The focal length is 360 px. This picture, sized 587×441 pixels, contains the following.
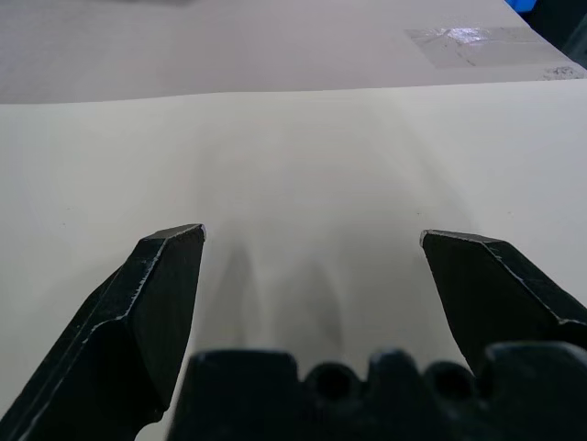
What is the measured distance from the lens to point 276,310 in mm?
109

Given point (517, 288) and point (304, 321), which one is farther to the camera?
point (304, 321)

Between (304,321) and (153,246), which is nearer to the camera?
(153,246)

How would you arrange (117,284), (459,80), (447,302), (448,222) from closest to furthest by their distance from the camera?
(117,284), (447,302), (448,222), (459,80)

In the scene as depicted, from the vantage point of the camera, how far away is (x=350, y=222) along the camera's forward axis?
129 millimetres

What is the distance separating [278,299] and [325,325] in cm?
1.6

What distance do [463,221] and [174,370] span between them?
112 mm

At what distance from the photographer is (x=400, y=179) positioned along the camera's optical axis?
14.6 cm

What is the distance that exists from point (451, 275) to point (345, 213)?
51 mm

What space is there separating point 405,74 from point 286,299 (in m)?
0.160

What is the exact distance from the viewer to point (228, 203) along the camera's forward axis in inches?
5.15

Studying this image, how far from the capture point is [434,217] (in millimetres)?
134

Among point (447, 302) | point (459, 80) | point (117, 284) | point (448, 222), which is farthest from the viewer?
point (459, 80)

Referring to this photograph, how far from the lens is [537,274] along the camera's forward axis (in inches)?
2.61

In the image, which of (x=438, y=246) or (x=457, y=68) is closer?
(x=438, y=246)

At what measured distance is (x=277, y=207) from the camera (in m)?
0.131

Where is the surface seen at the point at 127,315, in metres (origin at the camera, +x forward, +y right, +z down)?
(0.058, -0.026, 0.015)

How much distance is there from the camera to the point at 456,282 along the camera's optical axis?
3.32 inches

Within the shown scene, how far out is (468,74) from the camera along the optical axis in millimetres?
215

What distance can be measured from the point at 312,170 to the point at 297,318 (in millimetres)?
62

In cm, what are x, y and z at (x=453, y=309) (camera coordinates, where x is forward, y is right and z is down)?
(8.5, 3.9, 2.1)

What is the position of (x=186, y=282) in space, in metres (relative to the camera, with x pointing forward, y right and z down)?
(0.083, -0.023, 0.014)

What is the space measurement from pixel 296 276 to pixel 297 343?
0.069 ft
